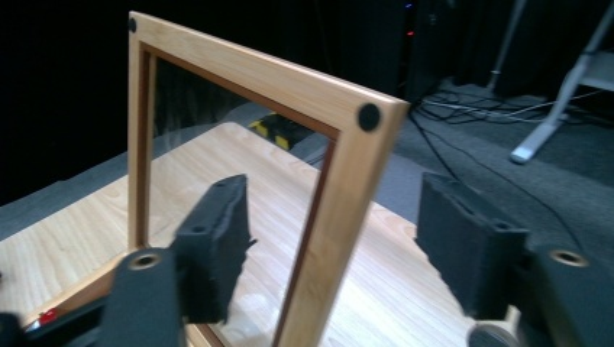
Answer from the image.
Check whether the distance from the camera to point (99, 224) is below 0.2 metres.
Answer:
No
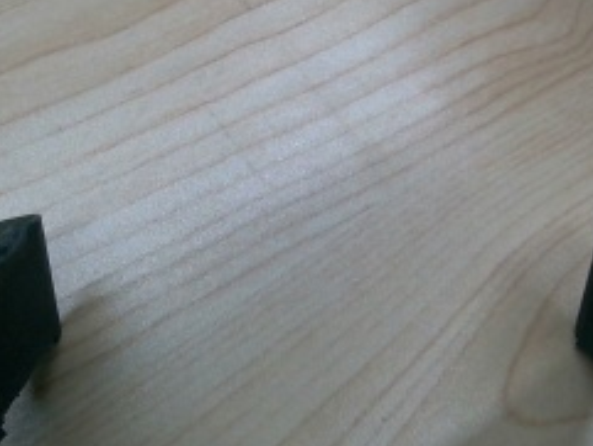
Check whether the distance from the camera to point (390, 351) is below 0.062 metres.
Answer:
No
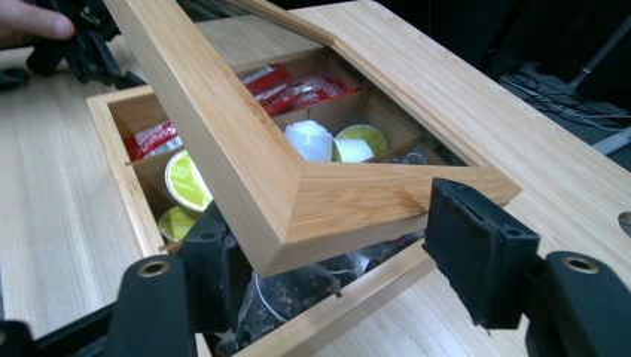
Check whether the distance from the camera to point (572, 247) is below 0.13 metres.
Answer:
No
